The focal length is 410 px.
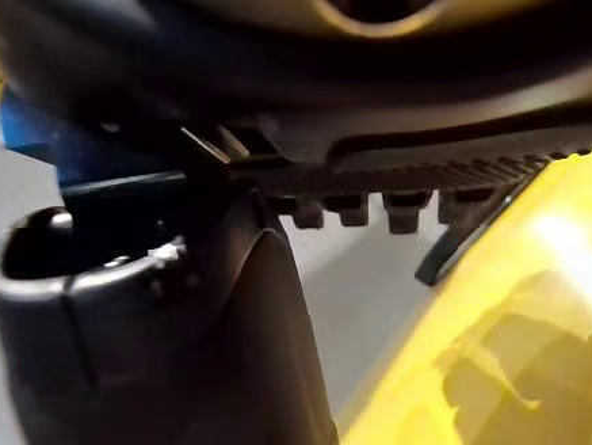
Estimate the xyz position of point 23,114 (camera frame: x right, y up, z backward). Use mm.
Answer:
(-40, 16, -66)

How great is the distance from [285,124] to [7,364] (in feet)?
0.139

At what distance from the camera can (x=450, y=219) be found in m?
0.095

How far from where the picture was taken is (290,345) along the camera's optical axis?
0.062 metres

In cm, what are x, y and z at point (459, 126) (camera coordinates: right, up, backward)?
(2.3, 1.3, -5.7)

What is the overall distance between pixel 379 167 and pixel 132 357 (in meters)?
0.046

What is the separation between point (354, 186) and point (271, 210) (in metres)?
0.016

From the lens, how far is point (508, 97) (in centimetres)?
5.2

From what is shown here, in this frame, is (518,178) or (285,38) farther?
(518,178)

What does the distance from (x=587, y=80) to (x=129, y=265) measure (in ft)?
0.192

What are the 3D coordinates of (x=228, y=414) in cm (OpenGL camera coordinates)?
(-0.8, -2.3, -4.9)

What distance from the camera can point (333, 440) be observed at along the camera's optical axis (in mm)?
80

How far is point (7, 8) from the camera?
0.051m

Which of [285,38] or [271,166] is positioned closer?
[285,38]

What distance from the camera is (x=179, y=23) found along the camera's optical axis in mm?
49

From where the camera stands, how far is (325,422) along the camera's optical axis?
0.074 m

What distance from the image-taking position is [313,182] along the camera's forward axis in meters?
0.074

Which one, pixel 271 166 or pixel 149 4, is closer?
pixel 149 4

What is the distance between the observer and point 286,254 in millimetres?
73

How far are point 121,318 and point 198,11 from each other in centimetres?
3.4

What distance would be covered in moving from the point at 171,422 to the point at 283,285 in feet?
0.091
